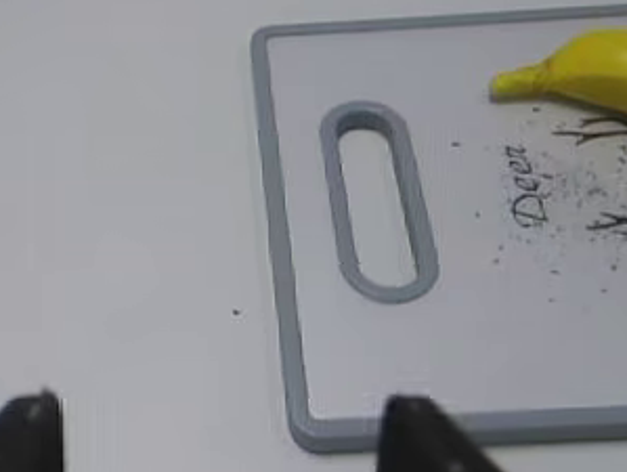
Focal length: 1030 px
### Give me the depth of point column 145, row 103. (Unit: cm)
48.9 centimeters

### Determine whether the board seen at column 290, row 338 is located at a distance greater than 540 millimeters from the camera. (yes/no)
no

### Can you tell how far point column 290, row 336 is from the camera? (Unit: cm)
40.9 centimeters

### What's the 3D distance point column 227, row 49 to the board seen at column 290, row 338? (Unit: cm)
17.4 centimeters

